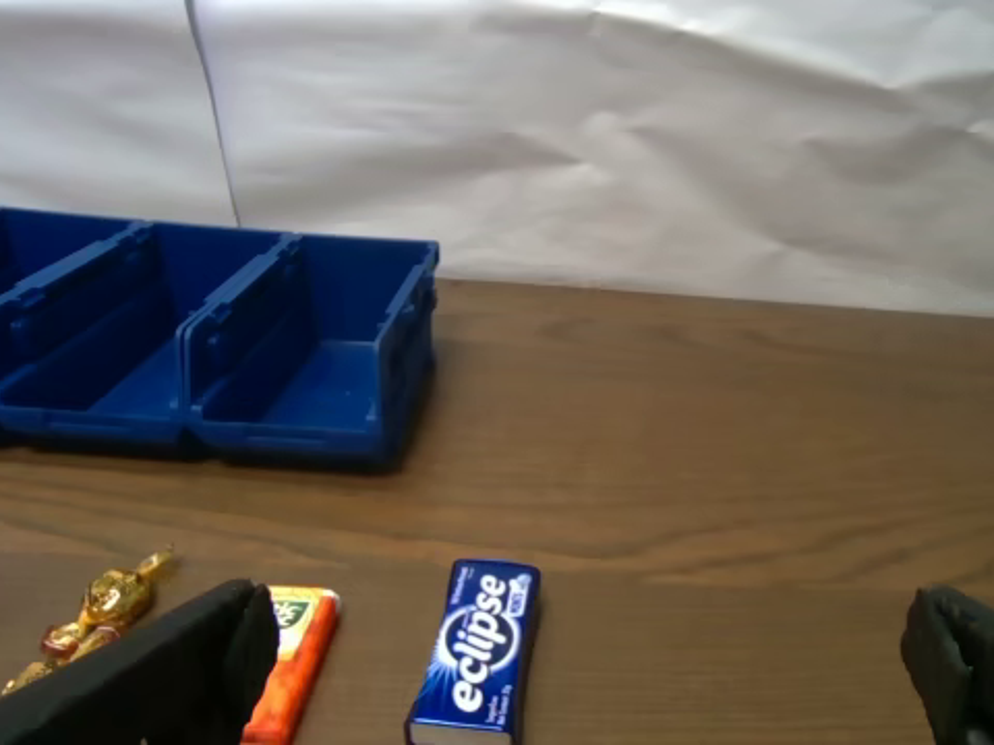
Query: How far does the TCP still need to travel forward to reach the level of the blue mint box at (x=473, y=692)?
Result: 8.4 cm along the approach axis.
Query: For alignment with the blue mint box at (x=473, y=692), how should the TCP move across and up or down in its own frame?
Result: Move the gripper 4.6 cm to the left and 13.7 cm down.
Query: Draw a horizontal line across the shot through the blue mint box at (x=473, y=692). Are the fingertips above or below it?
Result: The fingertips appear above the blue mint box at (x=473, y=692) in the shot.
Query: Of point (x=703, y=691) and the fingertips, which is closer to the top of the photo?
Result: The fingertips are closer to the top edge than point (x=703, y=691).
